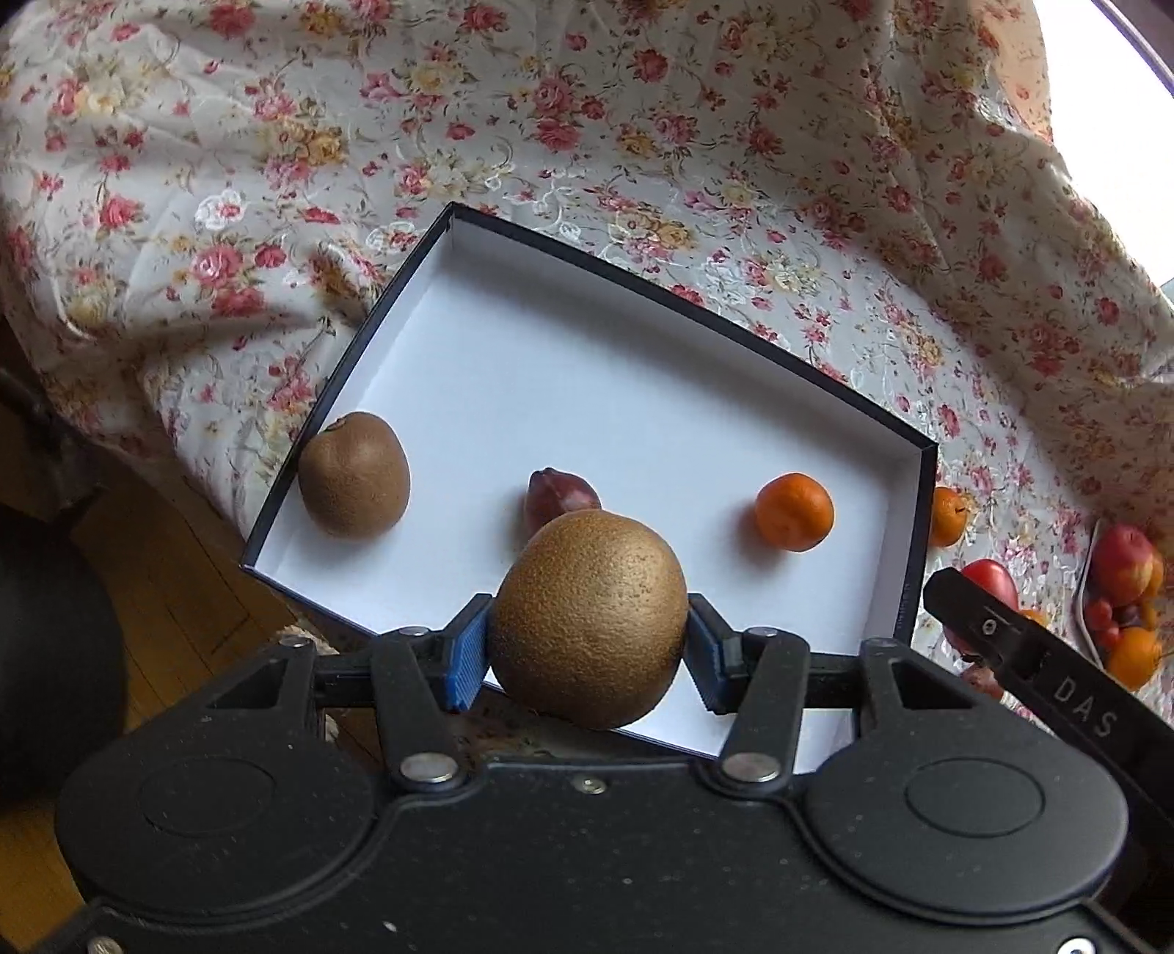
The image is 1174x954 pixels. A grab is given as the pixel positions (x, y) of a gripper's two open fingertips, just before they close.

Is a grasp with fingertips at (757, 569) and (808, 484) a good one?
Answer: Yes

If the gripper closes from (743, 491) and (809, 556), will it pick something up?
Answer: Yes

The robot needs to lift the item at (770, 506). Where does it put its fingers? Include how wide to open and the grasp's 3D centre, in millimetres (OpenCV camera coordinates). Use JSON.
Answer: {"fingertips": [[745, 475], [816, 558]], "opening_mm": 63, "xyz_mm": [105, 22, 292]}

